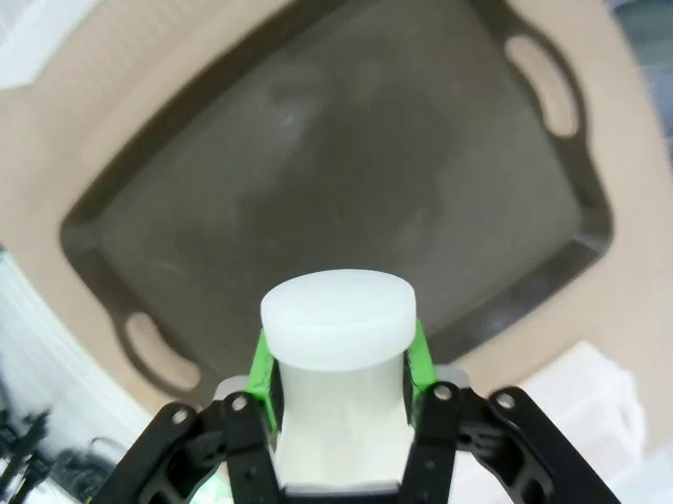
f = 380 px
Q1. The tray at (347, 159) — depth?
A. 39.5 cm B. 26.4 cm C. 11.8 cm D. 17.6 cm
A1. B

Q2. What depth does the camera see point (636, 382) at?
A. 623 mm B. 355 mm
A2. B

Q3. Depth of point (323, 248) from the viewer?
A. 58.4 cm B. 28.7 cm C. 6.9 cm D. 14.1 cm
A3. B

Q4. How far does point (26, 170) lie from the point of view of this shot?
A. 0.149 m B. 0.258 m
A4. B

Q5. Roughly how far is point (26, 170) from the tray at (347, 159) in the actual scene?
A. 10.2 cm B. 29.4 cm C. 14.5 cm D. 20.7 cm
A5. B

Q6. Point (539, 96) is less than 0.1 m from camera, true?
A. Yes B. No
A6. B

